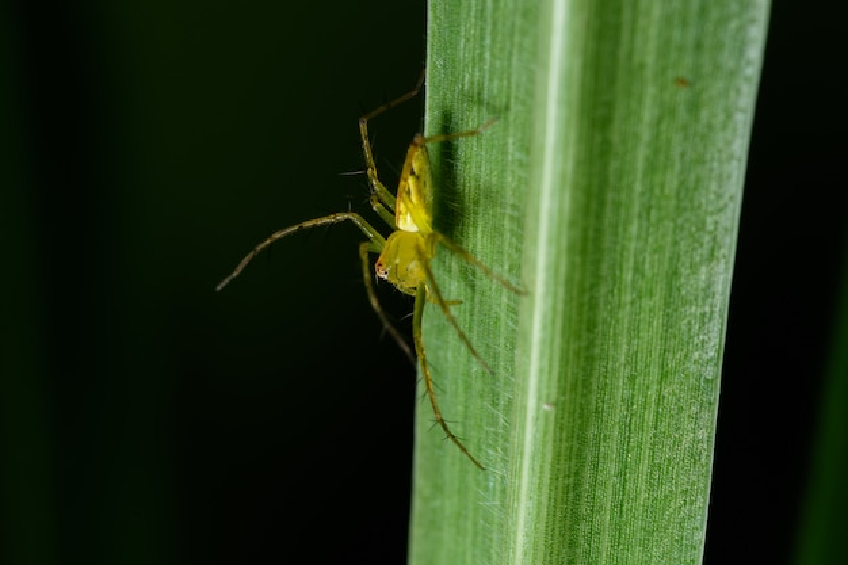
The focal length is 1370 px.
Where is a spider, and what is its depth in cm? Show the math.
Location: (403, 245)
Endpoints: (373, 110), (476, 465)
Span in the image = √((476 − 373)² + (465 − 110)²) = 370 px
Physical span ≈ 1.9 cm
Depth = focal length × physical span / span in the image = 1370 × 1.9 / 370 = 7.0 cm
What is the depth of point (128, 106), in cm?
8.5
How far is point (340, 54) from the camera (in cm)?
9.2
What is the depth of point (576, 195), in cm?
5.3
